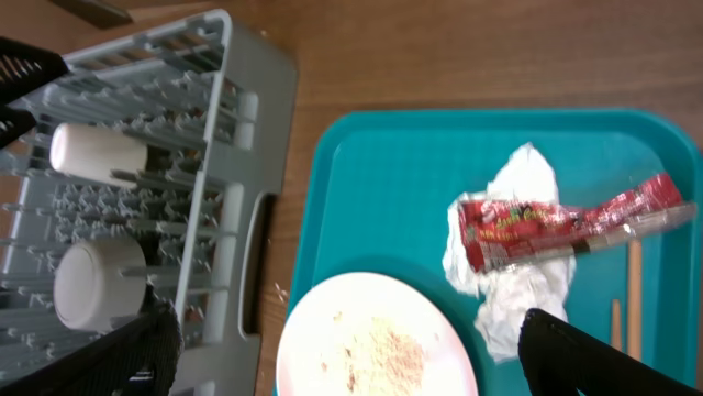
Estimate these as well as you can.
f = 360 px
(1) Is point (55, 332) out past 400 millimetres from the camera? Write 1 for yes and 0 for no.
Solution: 1
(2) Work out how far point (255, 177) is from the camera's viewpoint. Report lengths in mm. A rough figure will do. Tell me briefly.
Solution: The distance from the camera to point (255, 177) is 370 millimetres.
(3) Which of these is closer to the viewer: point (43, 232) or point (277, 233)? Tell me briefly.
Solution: Of point (43, 232) and point (277, 233), the shallower in depth is point (277, 233).
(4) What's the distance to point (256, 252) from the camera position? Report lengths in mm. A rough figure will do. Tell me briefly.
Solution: From the lens, point (256, 252) is about 394 millimetres away.
